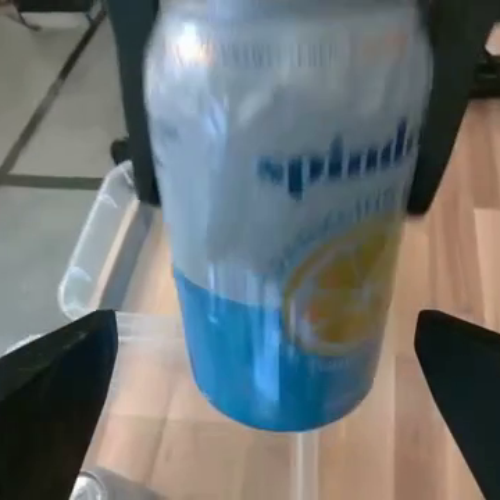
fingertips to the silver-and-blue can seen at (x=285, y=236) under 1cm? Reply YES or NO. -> NO.
